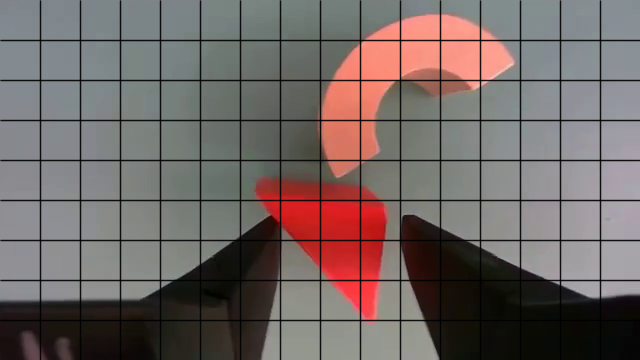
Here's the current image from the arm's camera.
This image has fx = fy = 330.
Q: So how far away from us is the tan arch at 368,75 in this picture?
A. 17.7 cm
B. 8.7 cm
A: B. 8.7 cm
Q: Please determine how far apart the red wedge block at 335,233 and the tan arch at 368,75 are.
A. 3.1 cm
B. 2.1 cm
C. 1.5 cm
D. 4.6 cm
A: D. 4.6 cm
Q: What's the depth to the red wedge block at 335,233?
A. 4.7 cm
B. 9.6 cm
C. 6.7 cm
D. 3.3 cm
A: B. 9.6 cm
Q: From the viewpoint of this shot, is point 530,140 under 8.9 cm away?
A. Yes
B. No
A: B. No
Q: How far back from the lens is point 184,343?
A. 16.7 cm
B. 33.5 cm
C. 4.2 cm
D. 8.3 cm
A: C. 4.2 cm
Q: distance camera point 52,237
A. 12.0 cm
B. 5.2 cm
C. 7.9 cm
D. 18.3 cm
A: A. 12.0 cm
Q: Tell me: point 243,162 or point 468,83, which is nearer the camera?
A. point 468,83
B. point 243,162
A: A. point 468,83
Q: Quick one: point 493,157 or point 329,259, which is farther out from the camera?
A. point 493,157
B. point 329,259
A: A. point 493,157
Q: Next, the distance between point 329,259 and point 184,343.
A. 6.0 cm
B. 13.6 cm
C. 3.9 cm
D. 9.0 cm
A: A. 6.0 cm
